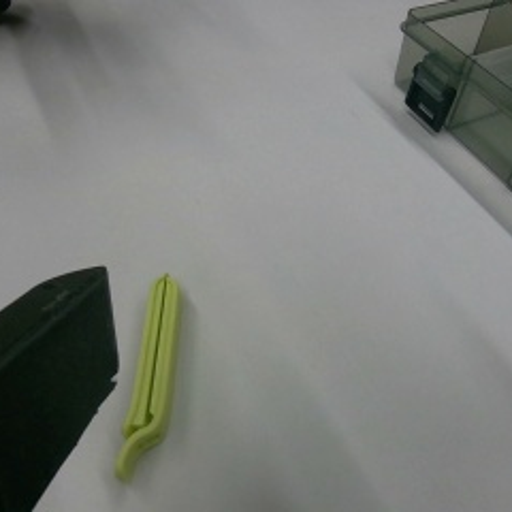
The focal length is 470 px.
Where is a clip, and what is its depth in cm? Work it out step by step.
Location: (150, 370)
Endpoints: (138, 462), (174, 280)
Apparent size = sqrt((174 - 138)^2 + (462 - 280)^2) = 186 px
True size ≈ 5.9 cm
Distance = focal length * true size / apparent size = 470 * 5.9 / 186 = 14.9 cm
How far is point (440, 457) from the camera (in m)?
0.15
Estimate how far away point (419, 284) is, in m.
0.18
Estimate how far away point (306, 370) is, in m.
0.16
